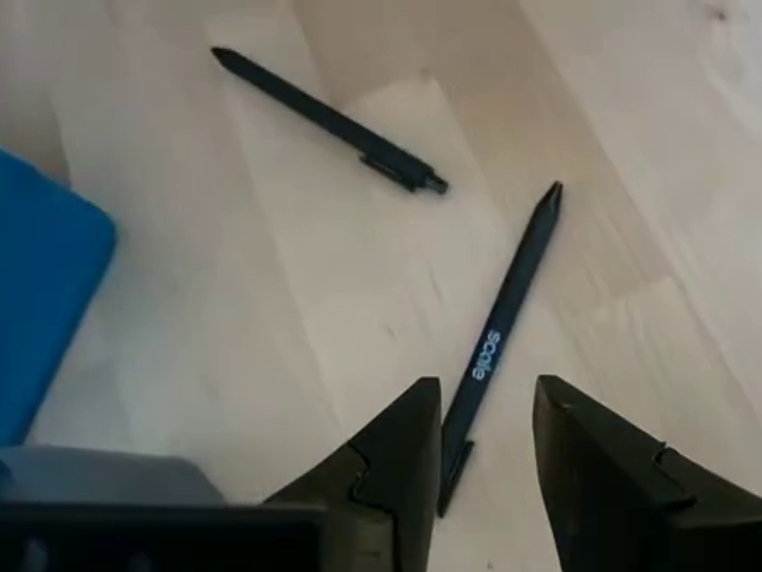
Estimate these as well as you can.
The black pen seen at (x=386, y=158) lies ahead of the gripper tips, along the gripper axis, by 5 inches.
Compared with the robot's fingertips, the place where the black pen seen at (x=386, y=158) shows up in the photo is higher.
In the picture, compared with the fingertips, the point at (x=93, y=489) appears lower.
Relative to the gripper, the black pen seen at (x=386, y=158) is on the left.
